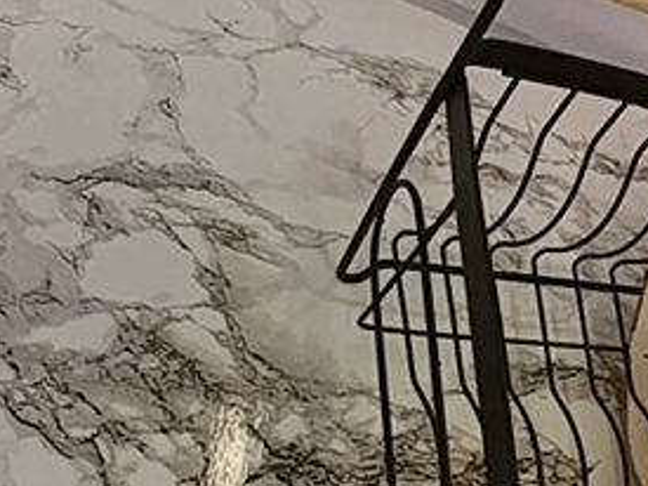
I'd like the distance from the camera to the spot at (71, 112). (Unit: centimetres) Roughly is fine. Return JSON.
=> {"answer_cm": 39}
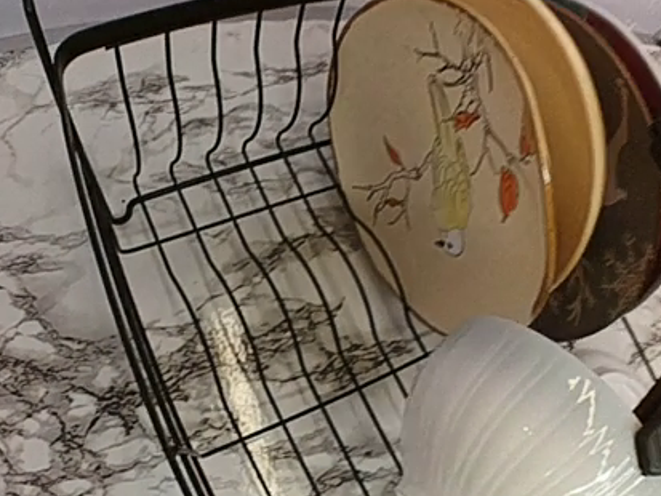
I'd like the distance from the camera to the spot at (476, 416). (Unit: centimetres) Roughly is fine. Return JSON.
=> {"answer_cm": 16}
